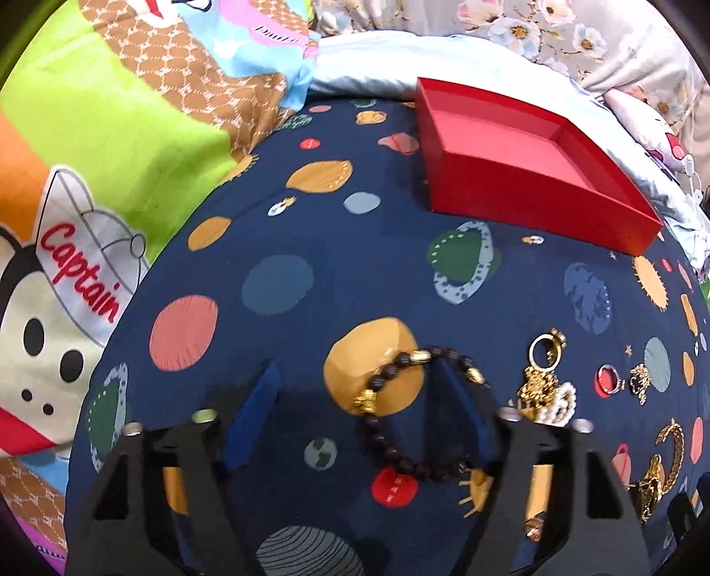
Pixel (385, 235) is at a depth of 6.5 inches.
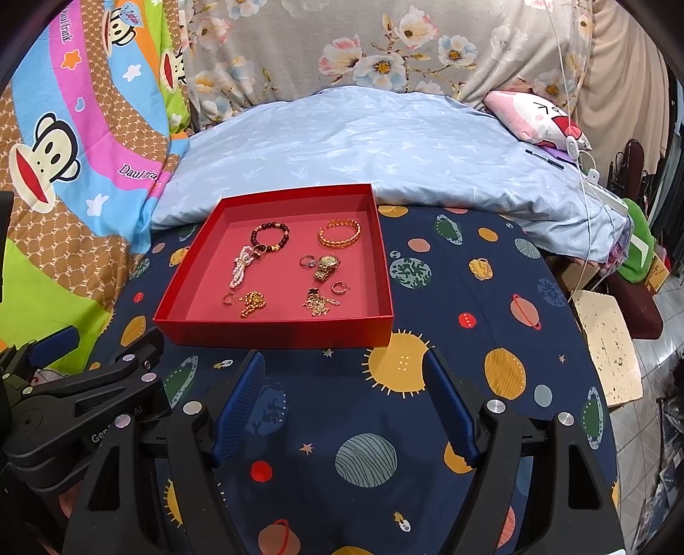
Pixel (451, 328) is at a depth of 10.0 inches.
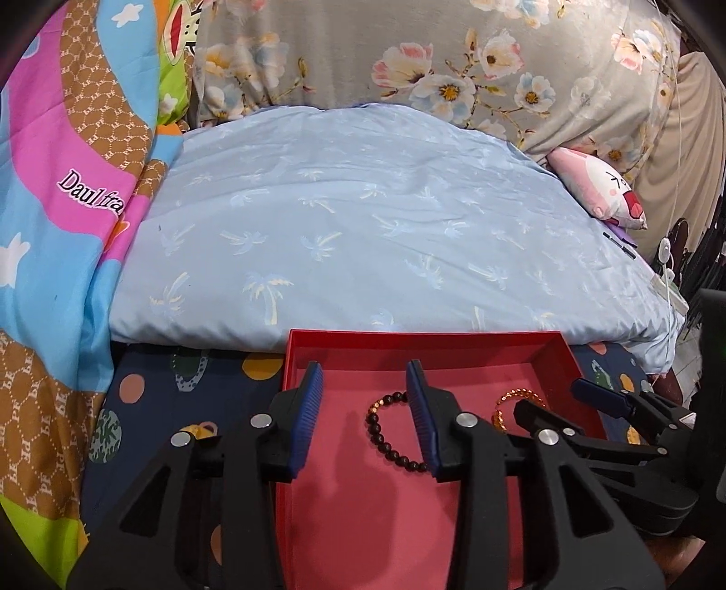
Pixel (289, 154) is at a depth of 17.9 inches.
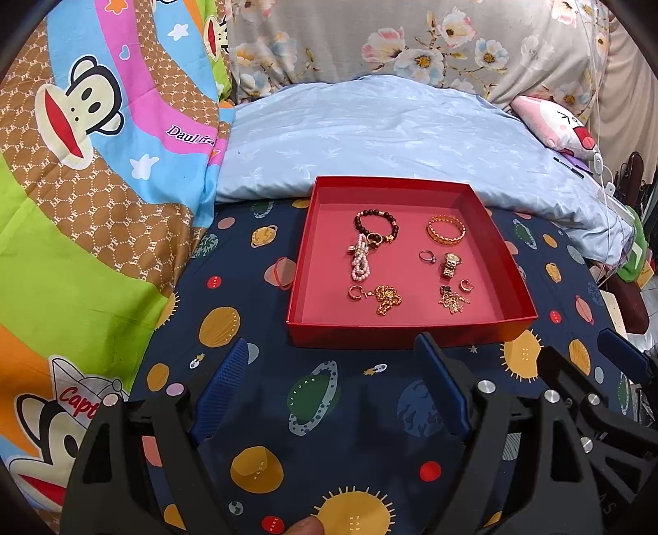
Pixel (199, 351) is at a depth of 9.2 inches.
